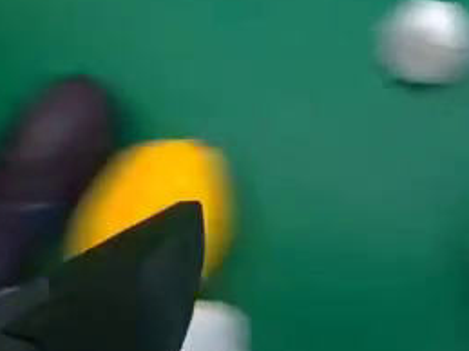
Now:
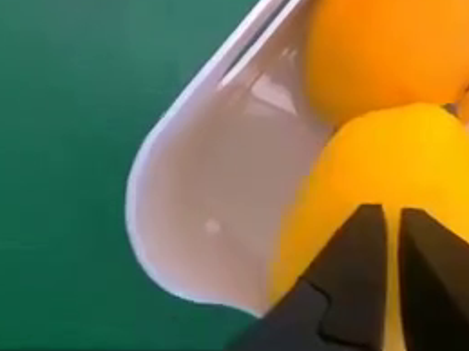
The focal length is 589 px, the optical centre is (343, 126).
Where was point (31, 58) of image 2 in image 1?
[377, 139]
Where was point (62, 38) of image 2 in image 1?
[400, 127]
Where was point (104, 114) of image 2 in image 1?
[423, 186]
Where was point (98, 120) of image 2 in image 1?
[419, 189]
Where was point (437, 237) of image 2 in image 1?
on the gripper
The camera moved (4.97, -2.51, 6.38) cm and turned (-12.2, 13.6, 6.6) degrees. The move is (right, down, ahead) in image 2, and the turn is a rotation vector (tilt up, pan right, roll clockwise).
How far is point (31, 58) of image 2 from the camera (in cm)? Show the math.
Same point in image 1: (377, 139)
Lens distortion: small
Without the rotation = (377, 139) rotated by (12.2, -13.6, -6.6) degrees = (229, 15)
Shift in x = 229 - 31 = 198 px
Pixels from centre = 229 - 343 = -114 px
Depth = (focal length · move right - pixels from centre · move ahead) / shift = (589 · 4.97 - (-114) · 6.38) / 198 = (2927.33 - (-727.32)) / 198 = 3654.65 / 198 = 18.5 cm
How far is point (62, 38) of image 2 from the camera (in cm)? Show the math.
Same point in image 1: (400, 127)
Lens distortion: small
Without the rotation = (400, 127) rotated by (12.2, -13.6, -6.6) degrees = (251, 0)
Shift in x = 251 - 62 = 189 px
Pixels from centre = 251 - 343 = -92 px
Depth = (focal length · move right - pixels from centre · move ahead) / shift = (589 · 4.97 - (-92) · 6.38) / 189 = (2927.33 - (-586.96)) / 189 = 3514.29 / 189 = 18.6 cm
